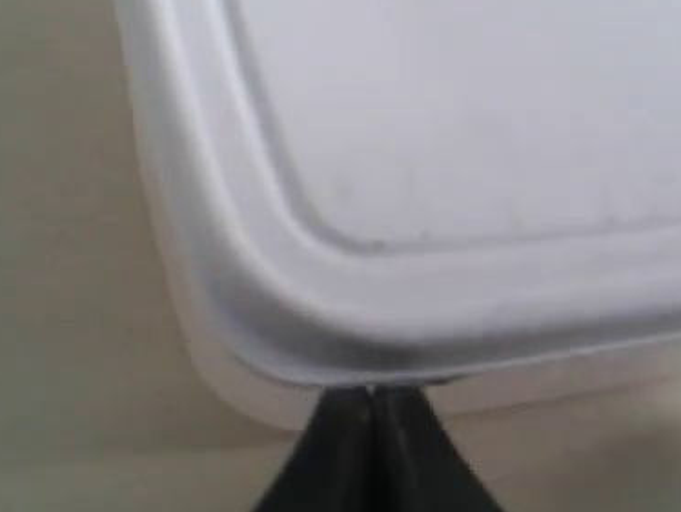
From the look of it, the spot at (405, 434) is 0.101 metres from the camera.
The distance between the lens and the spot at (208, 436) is 0.165 metres.
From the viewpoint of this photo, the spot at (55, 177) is 0.180 metres away.
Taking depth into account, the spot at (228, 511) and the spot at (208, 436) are 0.014 metres apart.
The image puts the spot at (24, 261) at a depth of 0.171 metres.
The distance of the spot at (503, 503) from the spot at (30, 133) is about 0.118 metres.
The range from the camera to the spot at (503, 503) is 0.172 metres.
